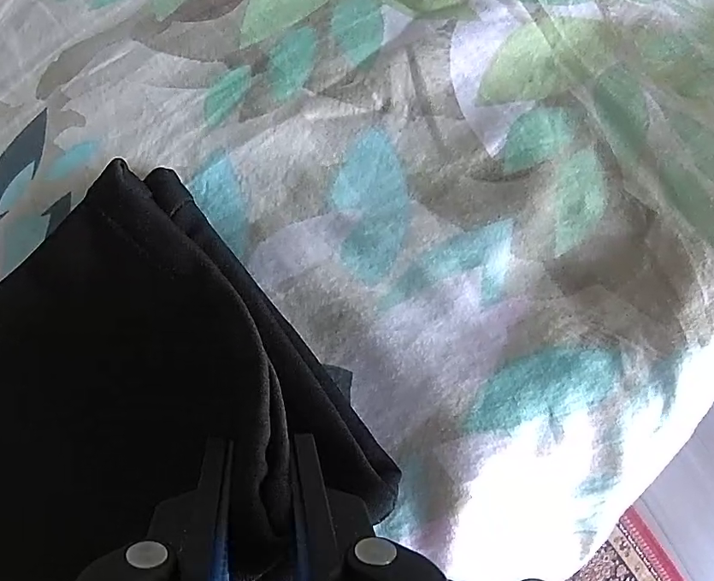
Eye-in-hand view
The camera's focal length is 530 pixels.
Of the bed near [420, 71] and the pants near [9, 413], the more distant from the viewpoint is the bed.
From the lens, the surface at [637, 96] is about 16cm away.
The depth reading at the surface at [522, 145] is 16cm.
